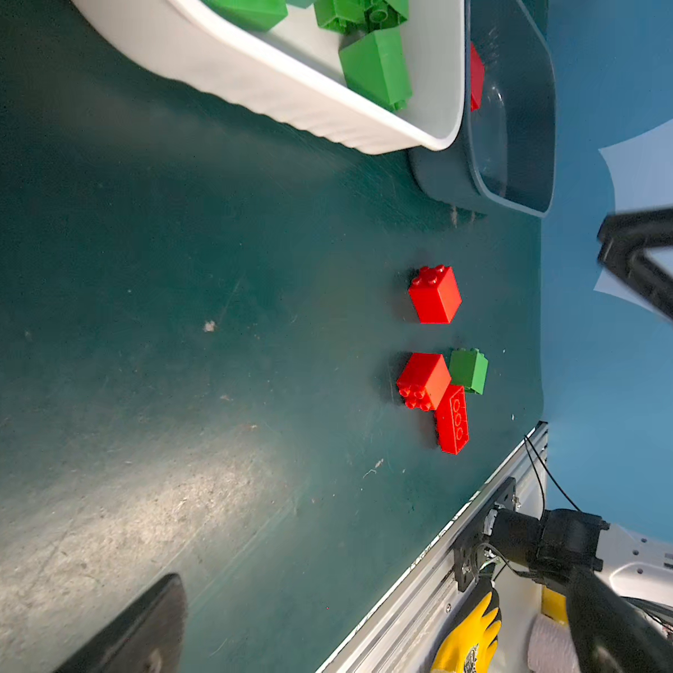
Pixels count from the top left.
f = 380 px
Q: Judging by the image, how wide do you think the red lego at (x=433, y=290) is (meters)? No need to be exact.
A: 0.04 meters
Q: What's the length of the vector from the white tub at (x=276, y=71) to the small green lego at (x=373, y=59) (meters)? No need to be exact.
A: 0.13 meters
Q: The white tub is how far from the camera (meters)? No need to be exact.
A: 0.15 meters
